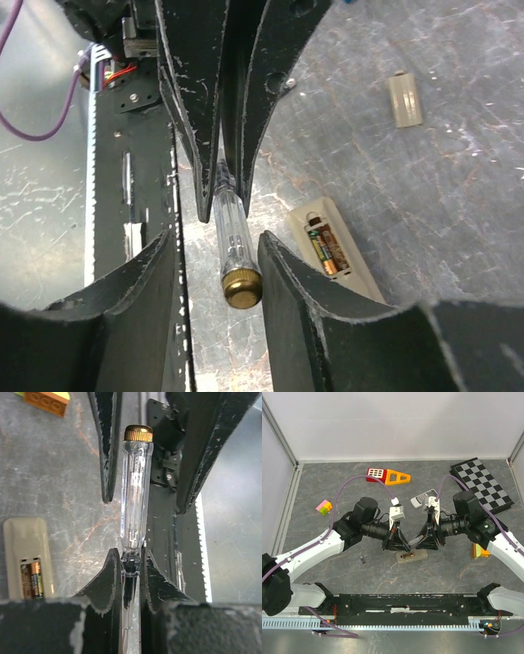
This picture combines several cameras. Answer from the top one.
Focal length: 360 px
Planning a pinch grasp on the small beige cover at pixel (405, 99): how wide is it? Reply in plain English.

About 2.7 cm, judging by the image.

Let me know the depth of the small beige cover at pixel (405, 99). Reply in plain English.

Around 35.7 cm.

